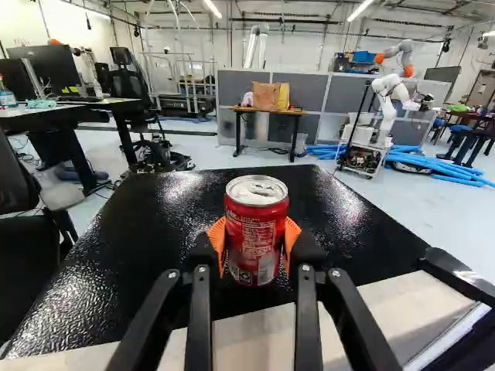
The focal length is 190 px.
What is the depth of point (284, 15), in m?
5.365
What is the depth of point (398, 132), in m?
3.021
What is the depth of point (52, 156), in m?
2.239
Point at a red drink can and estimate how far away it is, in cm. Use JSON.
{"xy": [257, 224], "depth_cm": 14.5}
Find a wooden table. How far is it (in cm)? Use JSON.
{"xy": [286, 111], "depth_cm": 237.2}
